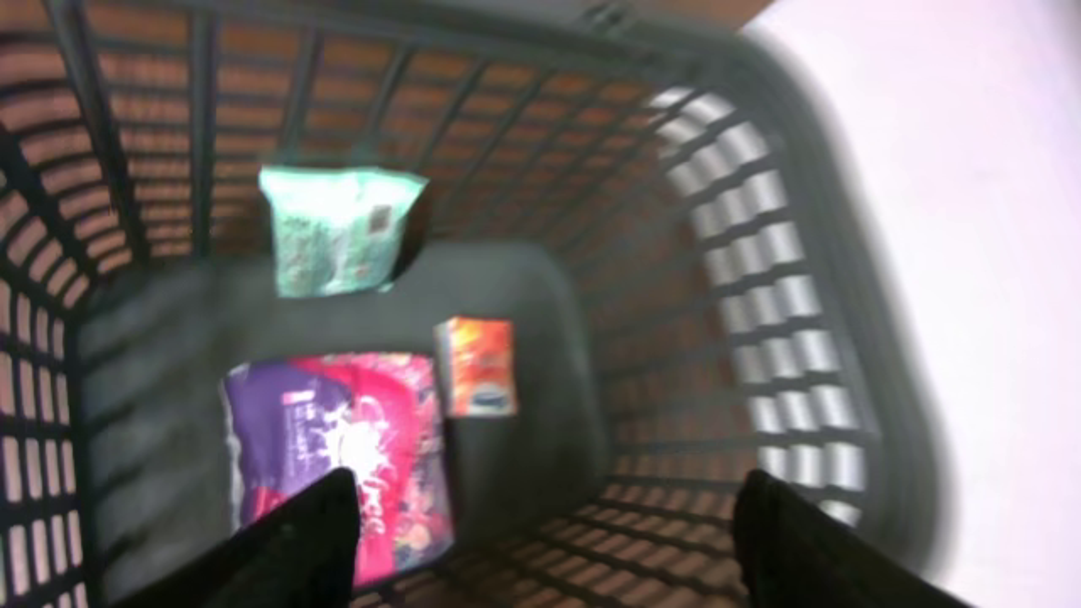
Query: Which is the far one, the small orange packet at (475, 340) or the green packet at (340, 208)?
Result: the small orange packet
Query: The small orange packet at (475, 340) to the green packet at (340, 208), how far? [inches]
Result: 5.9 inches
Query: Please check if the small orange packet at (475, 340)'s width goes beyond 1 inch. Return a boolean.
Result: true
